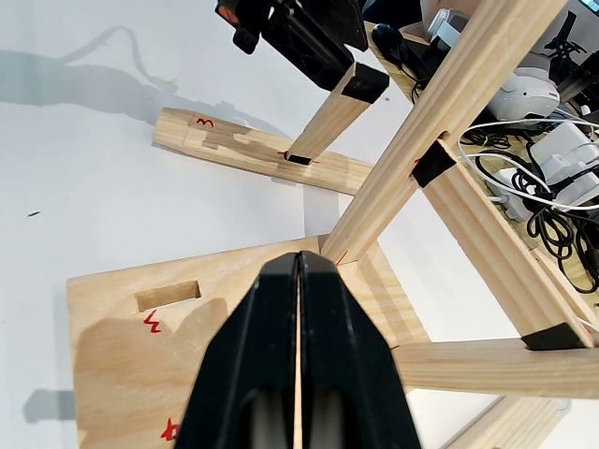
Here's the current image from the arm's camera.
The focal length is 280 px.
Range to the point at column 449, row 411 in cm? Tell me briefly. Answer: 23.8cm from the camera.
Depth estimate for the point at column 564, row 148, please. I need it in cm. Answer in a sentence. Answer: I'd estimate 46.5cm.
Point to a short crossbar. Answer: column 328, row 117
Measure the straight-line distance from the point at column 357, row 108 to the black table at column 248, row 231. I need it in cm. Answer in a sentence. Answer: I don't see any black table in this image.
